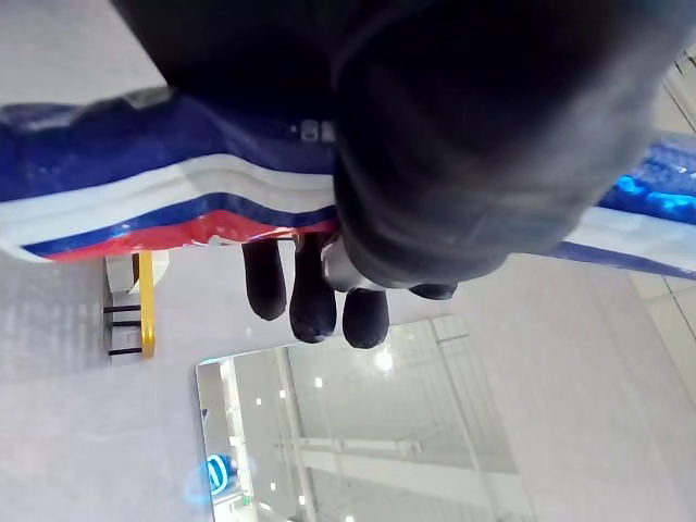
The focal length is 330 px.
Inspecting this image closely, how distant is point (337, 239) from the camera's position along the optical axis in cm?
9.7

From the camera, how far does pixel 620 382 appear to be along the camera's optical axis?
87.0 cm

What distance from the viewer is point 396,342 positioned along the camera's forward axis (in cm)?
64.9

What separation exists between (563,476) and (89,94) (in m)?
1.103

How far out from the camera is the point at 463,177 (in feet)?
0.182

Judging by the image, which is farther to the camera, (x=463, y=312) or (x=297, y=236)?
(x=463, y=312)

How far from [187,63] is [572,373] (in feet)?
3.140

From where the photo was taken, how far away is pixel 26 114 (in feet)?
0.212

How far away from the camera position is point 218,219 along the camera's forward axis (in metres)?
0.091

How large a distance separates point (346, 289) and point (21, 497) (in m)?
0.466

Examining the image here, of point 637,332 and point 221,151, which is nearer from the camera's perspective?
point 221,151

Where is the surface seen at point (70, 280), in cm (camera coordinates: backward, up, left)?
(-42.4, -0.7, 36.3)

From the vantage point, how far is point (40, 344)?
387 millimetres

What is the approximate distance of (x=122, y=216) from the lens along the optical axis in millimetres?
76

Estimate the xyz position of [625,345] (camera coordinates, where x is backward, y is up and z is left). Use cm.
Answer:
(-95.1, -20.4, -77.7)

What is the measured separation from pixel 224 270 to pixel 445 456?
1.699 ft

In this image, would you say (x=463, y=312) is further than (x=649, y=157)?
Yes
